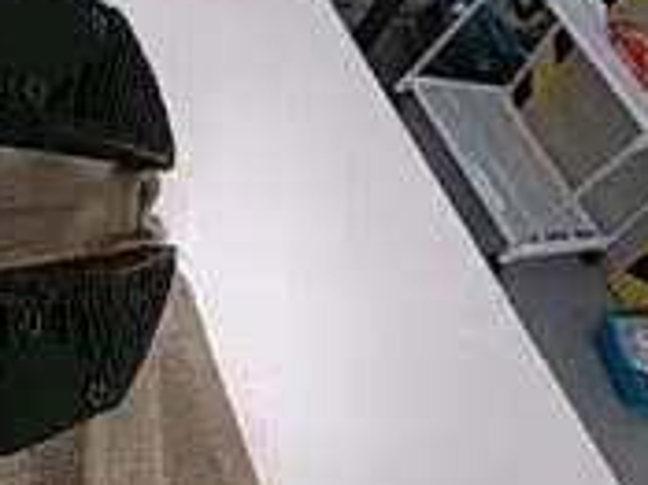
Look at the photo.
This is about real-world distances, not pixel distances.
Length of the straight line joining the point at (479, 205) and the point at (435, 446)? 163.9cm
depth check: the point at (479, 205) beyond the point at (179, 327)? yes
Range to the point at (435, 446)? 30.5cm
